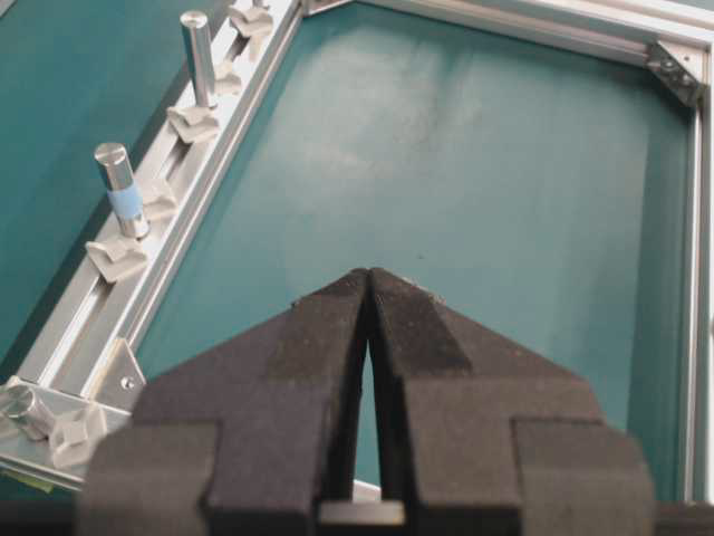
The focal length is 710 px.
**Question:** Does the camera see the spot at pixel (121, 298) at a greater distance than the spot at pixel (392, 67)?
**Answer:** no

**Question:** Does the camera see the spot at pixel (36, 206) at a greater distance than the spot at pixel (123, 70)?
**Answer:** no

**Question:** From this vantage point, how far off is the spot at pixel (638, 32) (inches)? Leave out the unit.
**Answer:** 16.7

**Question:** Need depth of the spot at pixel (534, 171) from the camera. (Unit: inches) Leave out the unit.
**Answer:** 15.2

